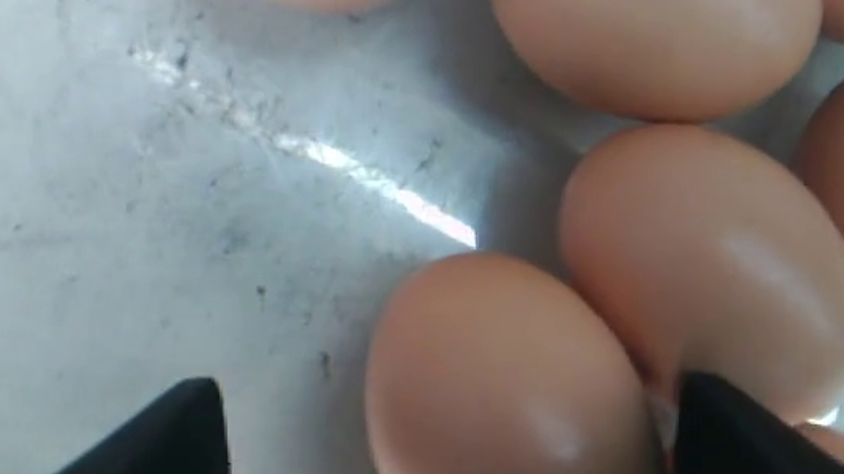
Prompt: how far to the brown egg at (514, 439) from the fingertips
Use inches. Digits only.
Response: 0.7

